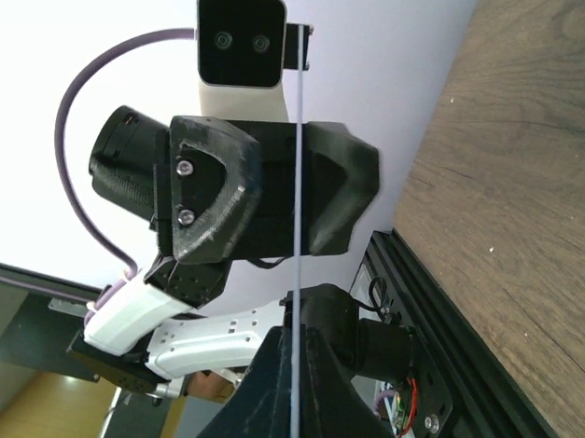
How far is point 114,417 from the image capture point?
2.541 feet

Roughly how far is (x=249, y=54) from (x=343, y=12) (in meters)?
0.478

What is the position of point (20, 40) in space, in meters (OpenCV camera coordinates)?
(-0.443, -0.291, 0.582)

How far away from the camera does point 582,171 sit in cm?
26.1

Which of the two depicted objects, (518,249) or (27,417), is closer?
(518,249)

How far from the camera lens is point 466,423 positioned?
1.003ft

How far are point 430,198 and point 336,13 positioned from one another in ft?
1.093

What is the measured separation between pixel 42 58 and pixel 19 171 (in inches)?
8.22

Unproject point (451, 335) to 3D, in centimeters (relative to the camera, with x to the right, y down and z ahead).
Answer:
(16.0, 11.7, 36.7)

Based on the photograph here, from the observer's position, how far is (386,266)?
22.80 inches

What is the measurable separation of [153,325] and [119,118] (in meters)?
0.222

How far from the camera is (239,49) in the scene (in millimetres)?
178

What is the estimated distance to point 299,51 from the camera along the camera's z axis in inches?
7.20

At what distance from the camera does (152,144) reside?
23.8 cm

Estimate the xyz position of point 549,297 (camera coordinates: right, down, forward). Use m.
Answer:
(0.183, 0.056, 0.259)

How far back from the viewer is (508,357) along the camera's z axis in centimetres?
28.1

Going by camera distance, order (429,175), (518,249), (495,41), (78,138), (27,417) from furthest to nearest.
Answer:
(27,417) > (78,138) > (429,175) > (495,41) > (518,249)

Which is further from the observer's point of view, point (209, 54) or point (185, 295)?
point (185, 295)

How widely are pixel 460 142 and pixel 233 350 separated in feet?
1.201

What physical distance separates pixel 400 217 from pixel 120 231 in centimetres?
51.9

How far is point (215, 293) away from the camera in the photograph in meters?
0.310

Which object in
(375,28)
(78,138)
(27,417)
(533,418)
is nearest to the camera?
(533,418)

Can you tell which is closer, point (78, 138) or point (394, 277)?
point (394, 277)
